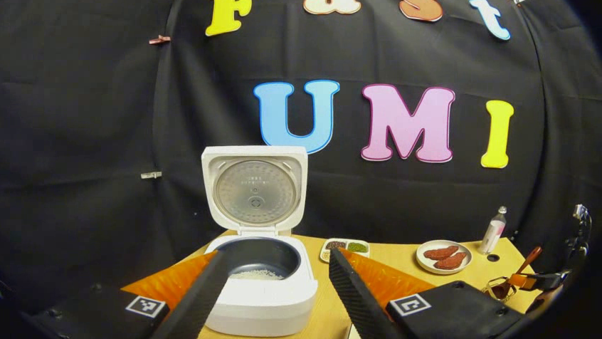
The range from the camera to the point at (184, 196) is 991 millimeters.
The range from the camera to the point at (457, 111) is 674 millimeters.
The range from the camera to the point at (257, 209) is 561 millimeters.
